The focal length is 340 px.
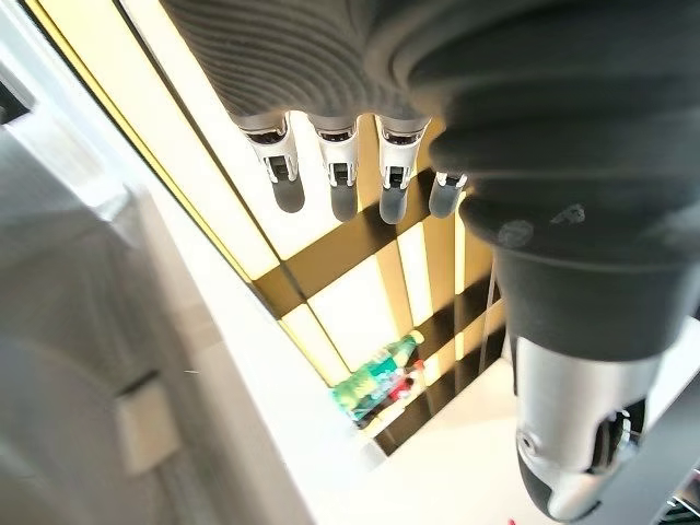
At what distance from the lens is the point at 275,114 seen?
9.6 cm

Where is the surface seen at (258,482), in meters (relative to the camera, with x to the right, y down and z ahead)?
(-0.048, 0.098, 0.168)

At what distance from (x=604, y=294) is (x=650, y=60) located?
1.49 inches

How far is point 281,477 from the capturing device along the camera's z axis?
0.170 metres

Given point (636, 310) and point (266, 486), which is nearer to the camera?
point (636, 310)

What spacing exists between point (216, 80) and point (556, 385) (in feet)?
0.365

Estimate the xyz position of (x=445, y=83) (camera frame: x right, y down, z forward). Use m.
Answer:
(0.015, -0.034, 0.060)

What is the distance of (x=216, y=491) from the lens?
169 millimetres

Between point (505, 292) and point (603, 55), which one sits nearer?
point (603, 55)

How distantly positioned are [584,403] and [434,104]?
3.00 inches

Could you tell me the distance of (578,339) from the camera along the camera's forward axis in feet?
0.240

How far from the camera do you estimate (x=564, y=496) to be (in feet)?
0.415

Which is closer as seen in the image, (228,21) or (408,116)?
(228,21)

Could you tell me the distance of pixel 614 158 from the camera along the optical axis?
52mm

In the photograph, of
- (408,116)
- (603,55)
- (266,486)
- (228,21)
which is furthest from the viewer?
(266,486)

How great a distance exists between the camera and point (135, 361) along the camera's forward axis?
0.231 m

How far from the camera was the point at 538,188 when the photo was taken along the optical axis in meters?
0.061

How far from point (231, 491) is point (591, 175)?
0.626 feet

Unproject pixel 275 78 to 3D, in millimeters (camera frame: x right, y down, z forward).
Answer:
(-19, -47, 79)

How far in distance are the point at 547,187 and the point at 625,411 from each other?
0.069m

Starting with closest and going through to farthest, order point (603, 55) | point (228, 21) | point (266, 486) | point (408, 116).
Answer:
point (603, 55)
point (228, 21)
point (408, 116)
point (266, 486)

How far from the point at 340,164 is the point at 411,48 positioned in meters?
0.104

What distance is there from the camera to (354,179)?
17.3cm
